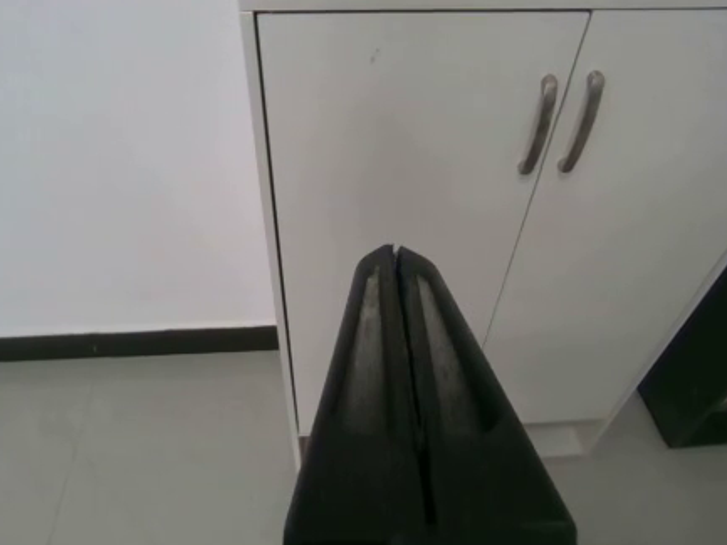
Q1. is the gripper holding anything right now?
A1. No, nothing

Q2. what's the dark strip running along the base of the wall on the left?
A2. A black baseboard

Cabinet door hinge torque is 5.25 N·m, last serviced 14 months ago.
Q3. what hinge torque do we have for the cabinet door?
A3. The cabinet door hinge torque is 5.25 N·m.

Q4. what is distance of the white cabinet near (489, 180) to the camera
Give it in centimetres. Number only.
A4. 48.5

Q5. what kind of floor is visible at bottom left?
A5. Light grey tiled floor

